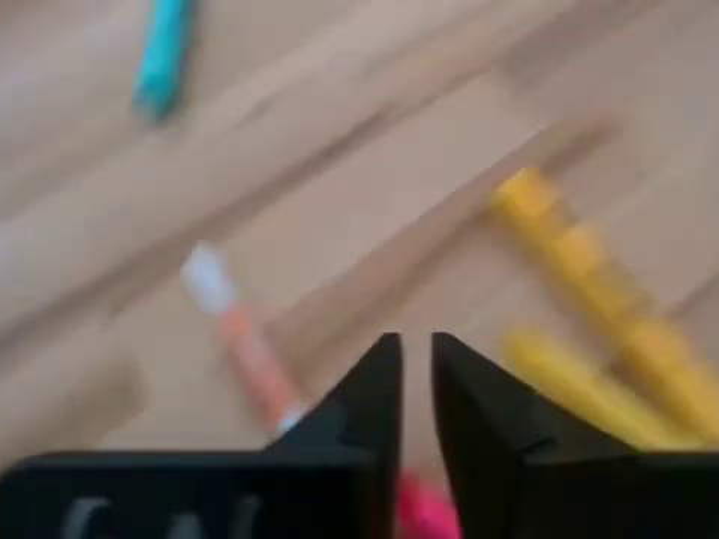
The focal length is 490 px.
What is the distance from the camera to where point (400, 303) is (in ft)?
0.644

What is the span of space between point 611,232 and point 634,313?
0.128 feet

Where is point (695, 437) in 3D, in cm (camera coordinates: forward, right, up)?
(16.2, 11.7, -5.9)

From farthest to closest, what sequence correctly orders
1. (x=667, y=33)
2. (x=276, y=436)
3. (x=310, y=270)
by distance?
(x=667, y=33)
(x=310, y=270)
(x=276, y=436)

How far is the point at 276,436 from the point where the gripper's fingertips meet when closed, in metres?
0.098

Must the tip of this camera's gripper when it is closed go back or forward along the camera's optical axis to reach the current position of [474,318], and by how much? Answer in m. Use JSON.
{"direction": "forward", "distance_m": 0.083}

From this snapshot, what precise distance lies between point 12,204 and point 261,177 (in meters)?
0.116

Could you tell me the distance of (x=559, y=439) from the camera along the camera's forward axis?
6.0cm

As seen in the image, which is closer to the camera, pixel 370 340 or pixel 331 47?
pixel 370 340

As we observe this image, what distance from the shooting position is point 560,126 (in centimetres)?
21.6

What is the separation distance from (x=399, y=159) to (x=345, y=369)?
0.312 feet

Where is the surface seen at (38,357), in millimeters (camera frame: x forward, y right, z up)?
(202, -132, -36)

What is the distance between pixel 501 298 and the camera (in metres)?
0.193

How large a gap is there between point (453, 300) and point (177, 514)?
0.550 feet

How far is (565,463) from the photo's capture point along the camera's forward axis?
5.1 centimetres

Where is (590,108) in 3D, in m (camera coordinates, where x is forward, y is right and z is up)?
(0.217, 0.105, 0.073)

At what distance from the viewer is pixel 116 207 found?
0.726 ft

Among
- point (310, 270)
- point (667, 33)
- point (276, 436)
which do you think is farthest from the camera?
point (667, 33)

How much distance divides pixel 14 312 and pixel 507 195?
0.212 metres

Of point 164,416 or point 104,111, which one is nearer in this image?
point 164,416

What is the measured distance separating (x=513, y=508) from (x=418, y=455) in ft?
0.408

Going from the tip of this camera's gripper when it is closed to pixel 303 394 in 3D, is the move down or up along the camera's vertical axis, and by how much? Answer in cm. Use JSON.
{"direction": "down", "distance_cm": 2.8}

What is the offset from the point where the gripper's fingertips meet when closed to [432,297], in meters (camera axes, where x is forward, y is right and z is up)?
(0.087, 0.016, 0.009)

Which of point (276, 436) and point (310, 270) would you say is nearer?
point (276, 436)

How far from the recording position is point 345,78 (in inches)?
9.19

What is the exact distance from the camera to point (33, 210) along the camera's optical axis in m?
0.225

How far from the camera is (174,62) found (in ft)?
0.763
